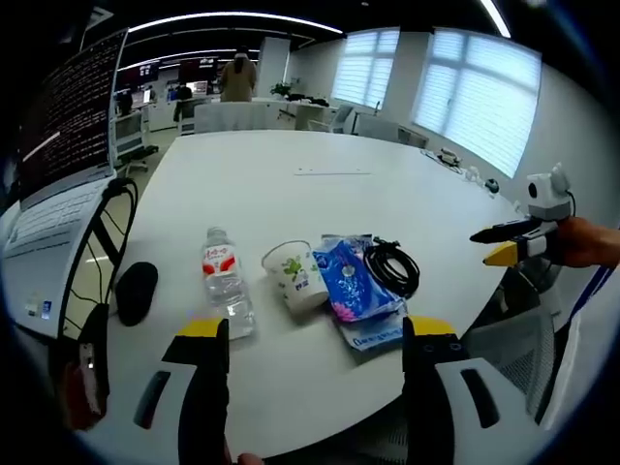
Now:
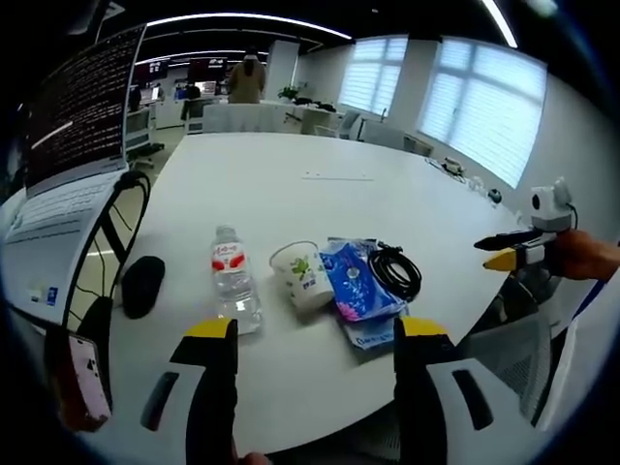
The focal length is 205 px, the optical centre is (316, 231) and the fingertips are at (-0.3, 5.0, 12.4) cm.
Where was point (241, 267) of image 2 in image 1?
[232, 270]
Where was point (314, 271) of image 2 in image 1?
[307, 271]
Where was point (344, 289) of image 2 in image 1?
[339, 288]
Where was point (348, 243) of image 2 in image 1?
[342, 240]
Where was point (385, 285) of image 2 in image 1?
[381, 282]
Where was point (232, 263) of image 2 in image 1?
[223, 266]
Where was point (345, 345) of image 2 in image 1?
[342, 346]
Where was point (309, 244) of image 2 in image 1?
[301, 243]
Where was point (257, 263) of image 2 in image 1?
[248, 265]
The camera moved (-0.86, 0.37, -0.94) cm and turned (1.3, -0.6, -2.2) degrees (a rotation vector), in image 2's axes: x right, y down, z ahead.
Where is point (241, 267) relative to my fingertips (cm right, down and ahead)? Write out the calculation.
Same point in image 1: (232, 270)
Lens distortion: small
Corrected for the turn = (232, 270) rotated by (-1.3, 0.6, 2.2) degrees = (233, 271)
Shift in x = 233 - 241 = -8 px, too small to triangulate
Depth ~ 23.4 cm
Right of the camera ~ -9.0 cm
Down from the camera ~ 4.5 cm
From the fingertips = (right, down, depth) - fingertips = (-9.0, 4.5, 23.4) - (-0.3, 5.0, 12.4) = (-8.7, -0.5, 11.0) cm
Between the fingers? no
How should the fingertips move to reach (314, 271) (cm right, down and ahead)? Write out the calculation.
Same point in image 1: (307, 271)
Lens distortion: small
Corrected for the turn = (307, 271) rotated by (-1.3, 0.6, 2.2) degrees = (307, 275)
Shift in x = 307 - 314 = -7 px, too small to triangulate
Depth ~ 25.0 cm
Right of the camera = (x - centre x) * depth / focal length = (314 - 316) * 25.0 / 205 = -0.2 cm
Down from the camera = (y - centre y) * depth / focal length = (271 - 231) * 25.0 / 205 = 4.9 cm
From the fingertips = (right, down, depth) - fingertips = (-0.2, 4.9, 25.0) - (-0.3, 5.0, 12.4) = (0.1, -0.1, 12.6) cm
Between the fingers? no
